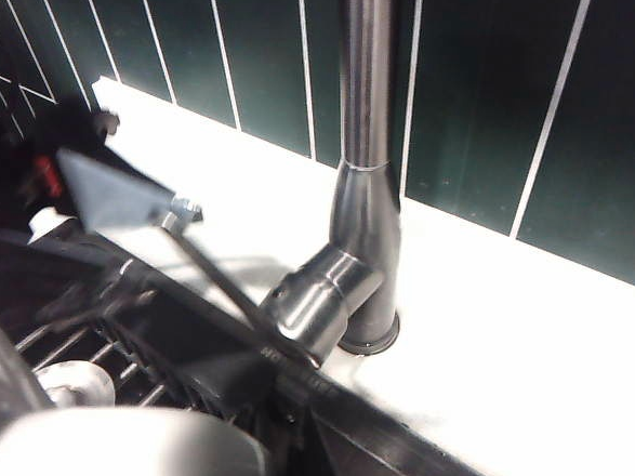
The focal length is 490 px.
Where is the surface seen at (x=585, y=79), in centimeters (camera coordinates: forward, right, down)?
(22.7, 12.5, -7.4)

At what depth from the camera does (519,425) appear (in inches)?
11.12

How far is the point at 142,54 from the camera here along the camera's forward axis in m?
0.43

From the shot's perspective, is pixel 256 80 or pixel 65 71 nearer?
pixel 256 80

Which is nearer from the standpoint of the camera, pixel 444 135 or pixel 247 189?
pixel 444 135

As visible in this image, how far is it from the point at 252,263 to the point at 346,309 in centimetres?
14.7

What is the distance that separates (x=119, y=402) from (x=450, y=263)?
0.864 ft

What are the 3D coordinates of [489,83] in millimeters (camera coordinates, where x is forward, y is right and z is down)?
(256, 90, -81)

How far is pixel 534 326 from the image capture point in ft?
1.07

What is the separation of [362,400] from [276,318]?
0.319ft

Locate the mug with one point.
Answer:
[116, 453]

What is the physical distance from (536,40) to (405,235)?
0.15m

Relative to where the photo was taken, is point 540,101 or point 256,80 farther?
point 256,80

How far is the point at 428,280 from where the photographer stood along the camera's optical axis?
362mm

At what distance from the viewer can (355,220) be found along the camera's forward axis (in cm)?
24.5

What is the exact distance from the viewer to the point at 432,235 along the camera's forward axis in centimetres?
33.2

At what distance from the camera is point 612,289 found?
281 mm

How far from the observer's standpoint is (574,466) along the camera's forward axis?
264 millimetres
